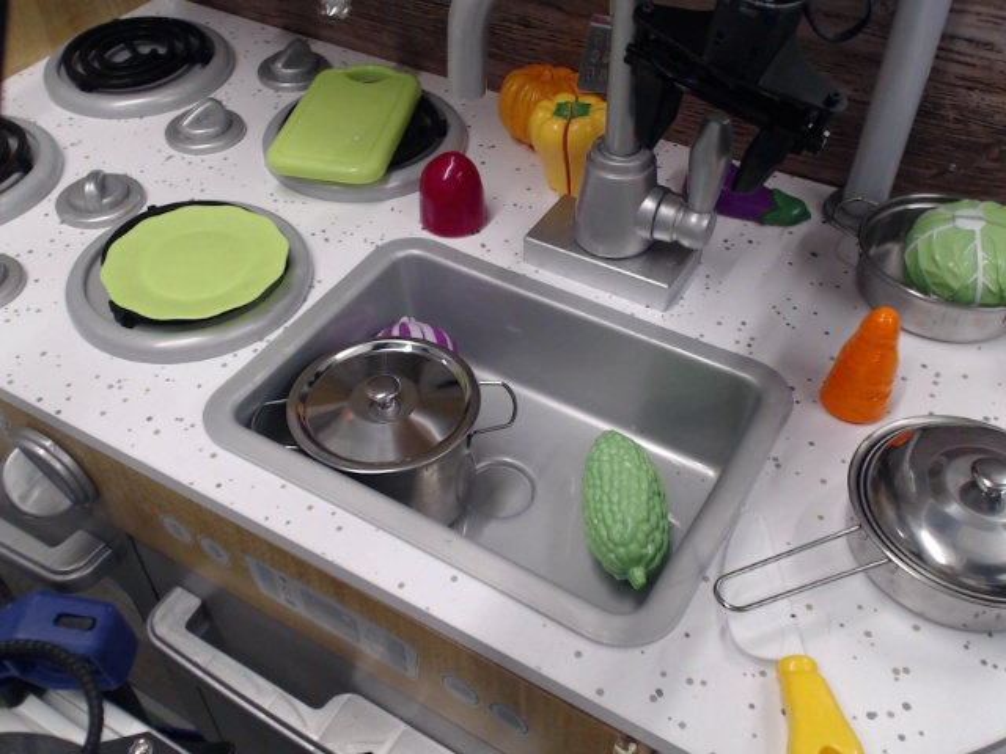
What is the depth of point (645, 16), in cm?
43.3
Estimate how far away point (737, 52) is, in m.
0.41
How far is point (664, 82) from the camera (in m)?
0.45
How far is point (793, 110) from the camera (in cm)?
42.6
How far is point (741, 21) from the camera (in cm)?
39.5
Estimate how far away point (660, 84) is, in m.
0.44
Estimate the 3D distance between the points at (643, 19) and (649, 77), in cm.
2.6
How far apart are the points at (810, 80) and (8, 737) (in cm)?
39.1
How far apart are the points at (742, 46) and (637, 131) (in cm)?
8.2
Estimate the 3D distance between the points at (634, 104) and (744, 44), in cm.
7.1
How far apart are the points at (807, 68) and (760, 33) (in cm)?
4.1
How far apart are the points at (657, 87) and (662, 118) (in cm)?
4.1
